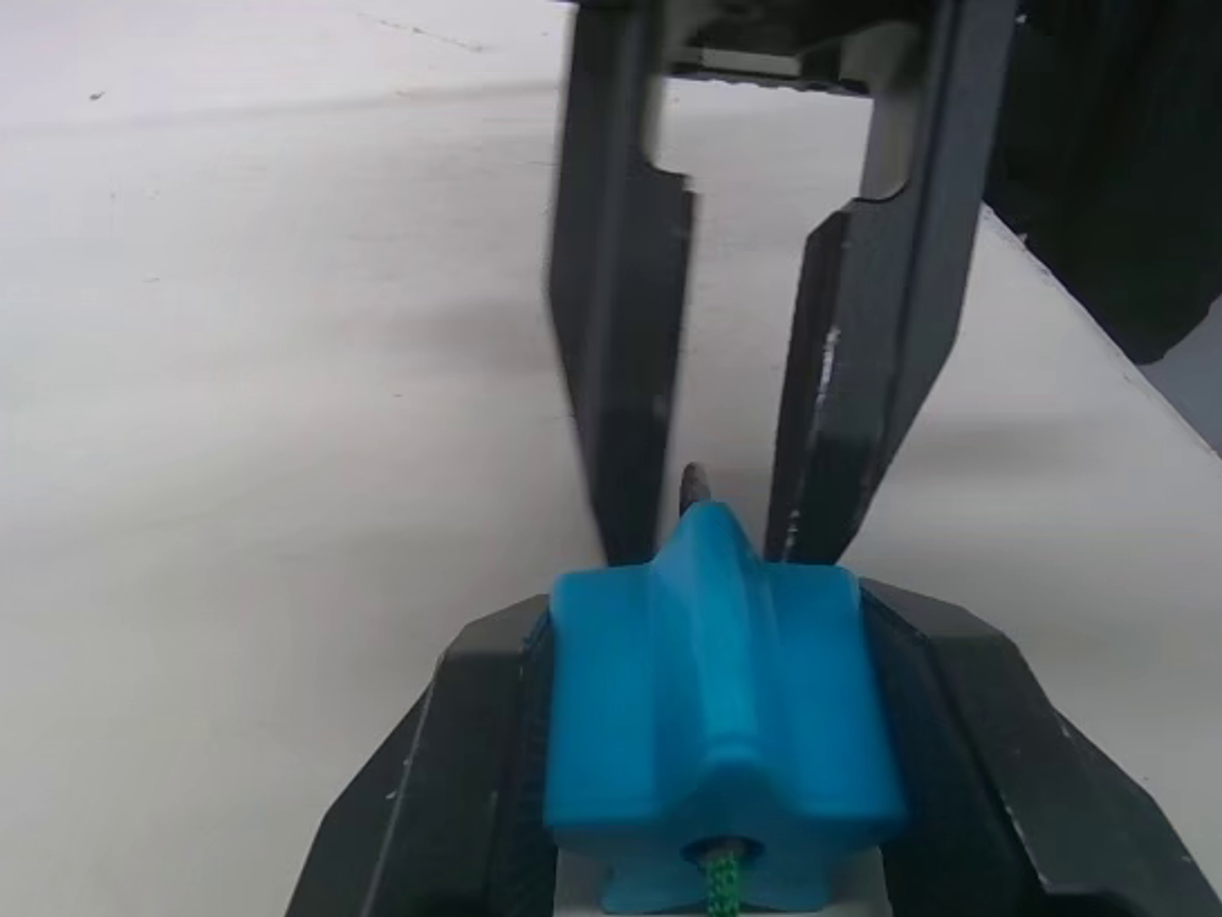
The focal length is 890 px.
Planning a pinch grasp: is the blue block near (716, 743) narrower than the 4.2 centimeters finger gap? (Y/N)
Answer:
Y
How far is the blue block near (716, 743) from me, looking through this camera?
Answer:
67 millimeters
